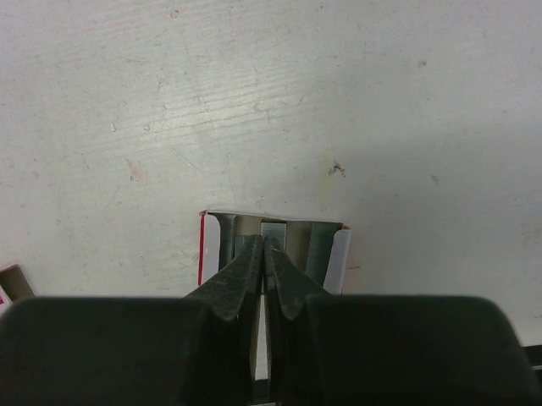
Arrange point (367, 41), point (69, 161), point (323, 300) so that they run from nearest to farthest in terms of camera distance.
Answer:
1. point (323, 300)
2. point (367, 41)
3. point (69, 161)

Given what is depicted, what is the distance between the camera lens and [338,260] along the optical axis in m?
0.162

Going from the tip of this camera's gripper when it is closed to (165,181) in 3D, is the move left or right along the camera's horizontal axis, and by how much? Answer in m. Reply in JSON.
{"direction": "left", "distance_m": 0.049}

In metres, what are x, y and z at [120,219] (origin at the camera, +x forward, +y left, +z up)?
(0.173, 0.077, -0.009)

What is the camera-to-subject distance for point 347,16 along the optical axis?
14.8cm

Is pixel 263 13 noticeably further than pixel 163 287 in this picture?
No

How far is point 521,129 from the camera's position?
14.9 cm

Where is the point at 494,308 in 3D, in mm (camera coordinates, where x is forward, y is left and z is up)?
(33, -23, -11)

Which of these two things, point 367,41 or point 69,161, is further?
point 69,161

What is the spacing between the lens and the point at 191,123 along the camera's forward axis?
162 mm

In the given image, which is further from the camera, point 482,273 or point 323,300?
point 482,273

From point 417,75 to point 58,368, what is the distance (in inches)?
6.46

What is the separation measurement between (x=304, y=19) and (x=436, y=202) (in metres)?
0.105

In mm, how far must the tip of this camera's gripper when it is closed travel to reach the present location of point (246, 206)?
25

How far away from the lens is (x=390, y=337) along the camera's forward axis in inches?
1.22

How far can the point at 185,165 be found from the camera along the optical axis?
16.5 centimetres

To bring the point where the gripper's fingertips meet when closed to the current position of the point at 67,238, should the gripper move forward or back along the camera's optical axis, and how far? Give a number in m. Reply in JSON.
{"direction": "forward", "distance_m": 0.028}

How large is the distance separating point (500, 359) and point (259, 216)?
0.139 metres

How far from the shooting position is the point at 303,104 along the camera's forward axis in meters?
0.156

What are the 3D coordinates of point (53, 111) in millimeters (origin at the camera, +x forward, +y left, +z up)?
(167, 109, 46)

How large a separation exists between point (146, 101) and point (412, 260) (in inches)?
5.98

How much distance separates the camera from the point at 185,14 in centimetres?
15.4

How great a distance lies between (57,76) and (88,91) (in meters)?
0.018

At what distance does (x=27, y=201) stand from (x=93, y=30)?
0.095 metres

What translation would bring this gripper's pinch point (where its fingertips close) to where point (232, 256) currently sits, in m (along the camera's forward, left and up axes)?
(0.016, 0.015, -0.008)

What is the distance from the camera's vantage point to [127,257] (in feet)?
0.577

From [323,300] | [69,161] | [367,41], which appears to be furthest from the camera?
[69,161]
